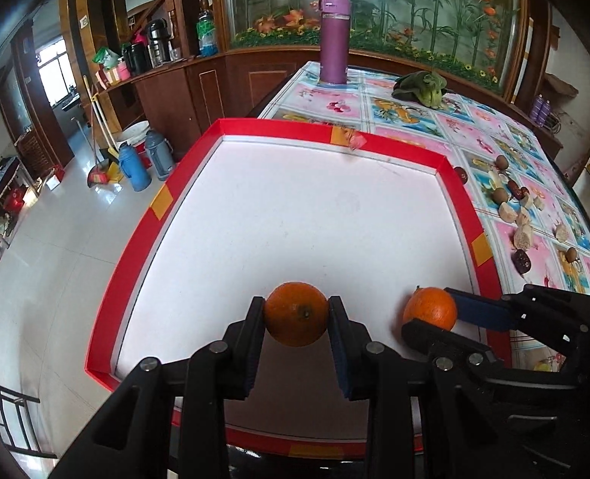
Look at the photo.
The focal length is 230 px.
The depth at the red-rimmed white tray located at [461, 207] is 184 millimeters.
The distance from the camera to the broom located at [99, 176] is 1348 millimeters.
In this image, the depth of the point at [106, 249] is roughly 1048 millimeters.
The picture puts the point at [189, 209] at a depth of 182 millimeters.
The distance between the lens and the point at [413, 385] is 61 millimeters.
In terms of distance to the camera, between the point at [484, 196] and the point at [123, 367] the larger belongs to the point at [484, 196].
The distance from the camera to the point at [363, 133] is 211 millimeters.
